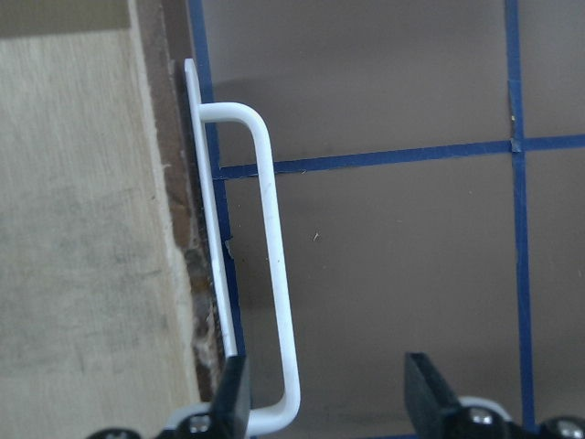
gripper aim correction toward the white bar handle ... Left: 2.6 centimeters; down: 5.1 centimeters.
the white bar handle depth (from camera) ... 21.9 centimeters.
